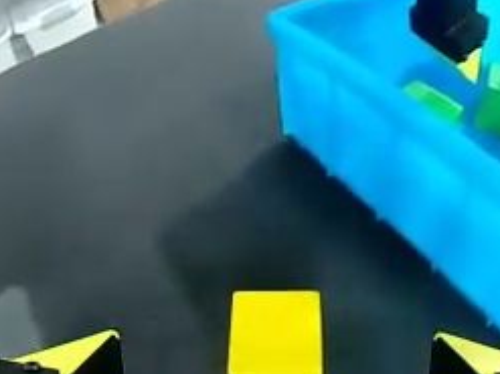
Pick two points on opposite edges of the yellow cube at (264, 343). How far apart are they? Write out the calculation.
Actual span ≈ 3.0 cm
Edge pixels: (229, 343), (322, 343)
Span in the image = 322 − 229 = 93 px
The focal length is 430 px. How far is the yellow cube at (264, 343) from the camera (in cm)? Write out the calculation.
Distance from the camera = focal length × actual span ÷ span in the image = 430 × 3.0 ÷ 93 = 13.9 cm
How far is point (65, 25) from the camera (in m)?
1.224
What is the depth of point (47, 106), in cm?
26.9
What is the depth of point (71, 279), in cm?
18.1
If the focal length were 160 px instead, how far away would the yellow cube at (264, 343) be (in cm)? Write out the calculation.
Distance from the camera = focal length × actual span ÷ span in the image = 160 × 3.0 ÷ 93 = 5.2 cm
